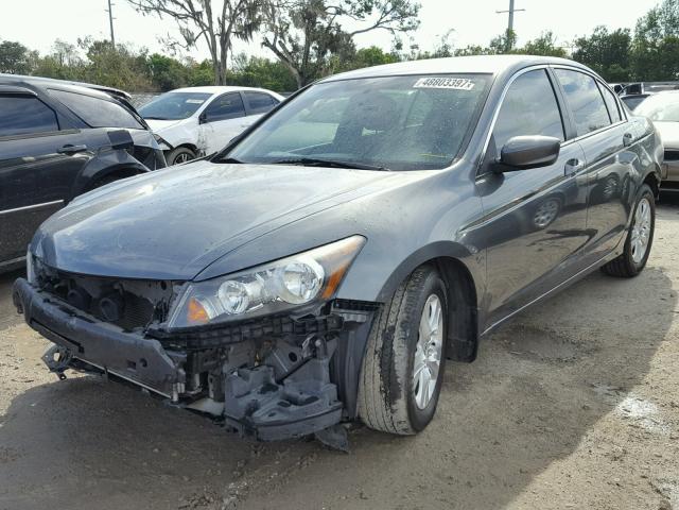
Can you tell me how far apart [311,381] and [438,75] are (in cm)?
196

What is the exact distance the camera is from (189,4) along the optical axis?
3234 centimetres

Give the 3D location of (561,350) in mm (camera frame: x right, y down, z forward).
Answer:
(1311, 560, 3887)

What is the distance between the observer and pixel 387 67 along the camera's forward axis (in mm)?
4004

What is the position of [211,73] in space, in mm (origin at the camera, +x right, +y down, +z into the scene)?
(-8387, -11867, 43219)

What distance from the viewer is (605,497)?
2.48m

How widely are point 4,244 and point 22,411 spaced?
201cm

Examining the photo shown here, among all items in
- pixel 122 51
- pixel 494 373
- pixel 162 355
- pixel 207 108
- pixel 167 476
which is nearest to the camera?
pixel 162 355

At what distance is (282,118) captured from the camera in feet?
13.0

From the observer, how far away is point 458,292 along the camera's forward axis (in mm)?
3025

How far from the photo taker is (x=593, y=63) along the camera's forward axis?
3669cm

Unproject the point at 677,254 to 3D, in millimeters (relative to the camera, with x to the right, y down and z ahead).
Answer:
(3084, -5, 6012)

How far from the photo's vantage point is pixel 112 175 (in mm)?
5512

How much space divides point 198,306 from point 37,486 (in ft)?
3.42

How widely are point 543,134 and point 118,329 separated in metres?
2.55

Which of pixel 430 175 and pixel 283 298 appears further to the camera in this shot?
pixel 430 175

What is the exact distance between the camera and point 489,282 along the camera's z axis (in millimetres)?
3076

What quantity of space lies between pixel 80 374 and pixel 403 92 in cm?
228

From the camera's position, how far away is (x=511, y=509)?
7.88 ft

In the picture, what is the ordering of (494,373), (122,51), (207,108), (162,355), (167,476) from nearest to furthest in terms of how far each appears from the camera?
1. (162,355)
2. (167,476)
3. (494,373)
4. (207,108)
5. (122,51)

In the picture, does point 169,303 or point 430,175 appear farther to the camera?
point 430,175

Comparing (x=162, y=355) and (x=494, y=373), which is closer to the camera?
(x=162, y=355)

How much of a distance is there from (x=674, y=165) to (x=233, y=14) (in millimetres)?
28939
